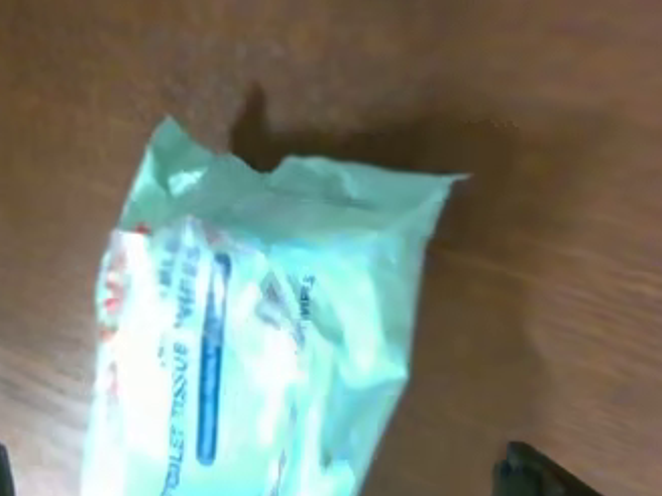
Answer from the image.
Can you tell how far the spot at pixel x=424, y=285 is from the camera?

15.5 centimeters from the camera.

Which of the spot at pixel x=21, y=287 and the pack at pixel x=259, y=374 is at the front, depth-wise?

The pack at pixel x=259, y=374 is closer.

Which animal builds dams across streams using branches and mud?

The beaver

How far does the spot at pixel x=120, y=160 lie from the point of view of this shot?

It's about 18.6 centimeters away.

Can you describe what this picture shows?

A crinkled, pale green plastic packet with printed text and a blue stripe lies on a brown wooden surface. The picture is blurry, and the packet casts a soft shadow. Small dark shapes poke in at the bottom corners.

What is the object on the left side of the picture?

A packet of wipes

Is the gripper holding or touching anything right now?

No, it doesn't appear to be holding or touching anything.

